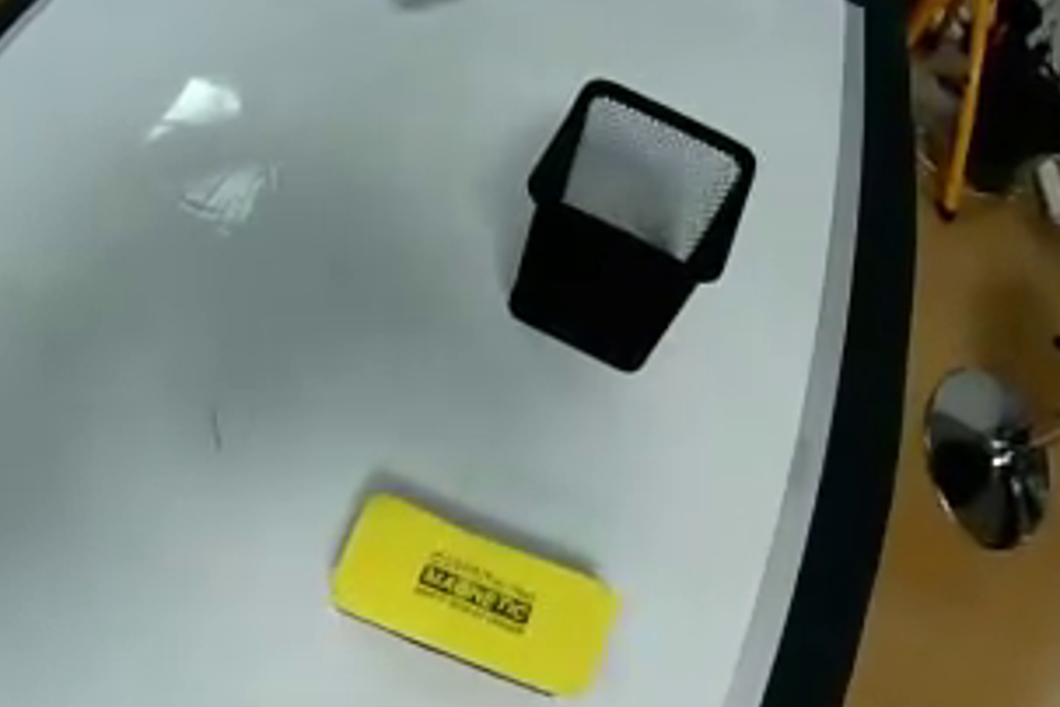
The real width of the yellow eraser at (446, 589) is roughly 48 millimetres.
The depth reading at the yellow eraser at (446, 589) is 281 millimetres.
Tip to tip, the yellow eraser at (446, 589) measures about 109 millimetres.
